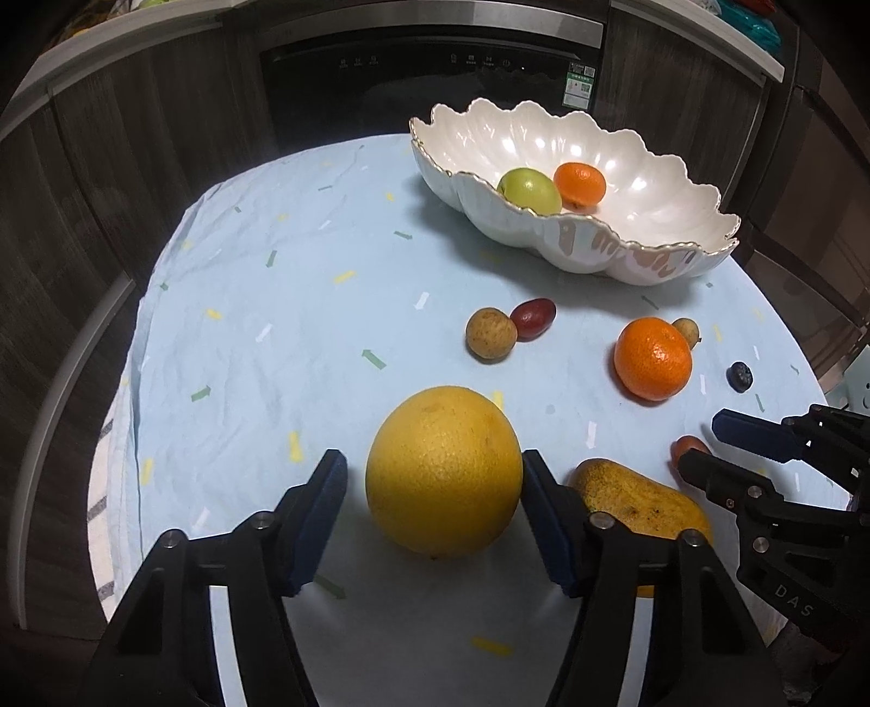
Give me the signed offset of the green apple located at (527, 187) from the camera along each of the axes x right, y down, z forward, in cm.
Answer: (6.3, -11.8, 18.9)
